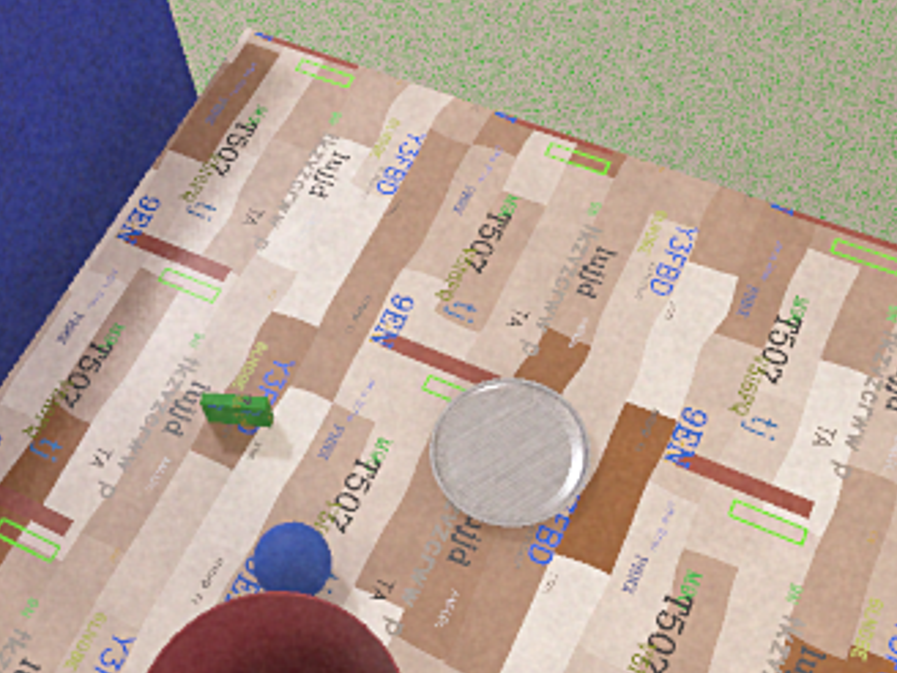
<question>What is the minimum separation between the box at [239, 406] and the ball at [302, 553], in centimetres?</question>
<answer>Around 12 cm.</answer>
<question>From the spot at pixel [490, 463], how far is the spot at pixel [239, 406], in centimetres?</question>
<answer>Around 25 cm.</answer>
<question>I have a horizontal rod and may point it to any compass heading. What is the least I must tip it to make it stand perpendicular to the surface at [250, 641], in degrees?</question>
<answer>Around 6°.</answer>
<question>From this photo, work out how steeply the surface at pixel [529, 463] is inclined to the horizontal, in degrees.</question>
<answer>Around 0°.</answer>
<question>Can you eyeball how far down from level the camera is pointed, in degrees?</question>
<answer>Around 62°.</answer>
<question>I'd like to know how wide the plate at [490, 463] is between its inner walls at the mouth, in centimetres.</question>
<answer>Around 15 cm.</answer>
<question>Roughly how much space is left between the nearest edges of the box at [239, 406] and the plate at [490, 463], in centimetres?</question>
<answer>Around 16 cm.</answer>
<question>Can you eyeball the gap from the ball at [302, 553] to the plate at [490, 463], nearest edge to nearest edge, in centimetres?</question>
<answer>Around 12 cm.</answer>
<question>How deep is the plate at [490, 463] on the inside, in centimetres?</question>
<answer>Around 1 cm.</answer>
